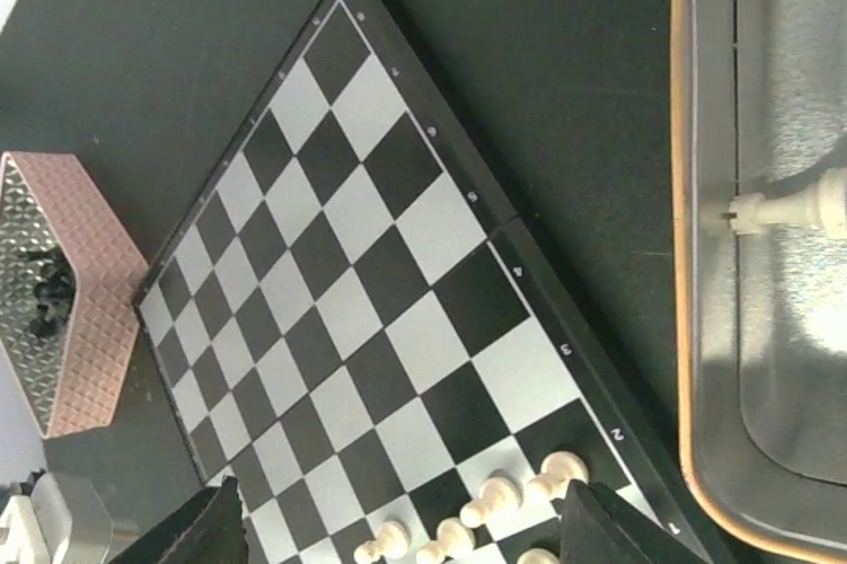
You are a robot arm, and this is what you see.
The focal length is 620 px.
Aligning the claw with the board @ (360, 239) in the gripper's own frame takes 17 mm to the left and 20 mm down.
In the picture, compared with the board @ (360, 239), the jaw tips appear lower.
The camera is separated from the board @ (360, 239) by 267 mm.
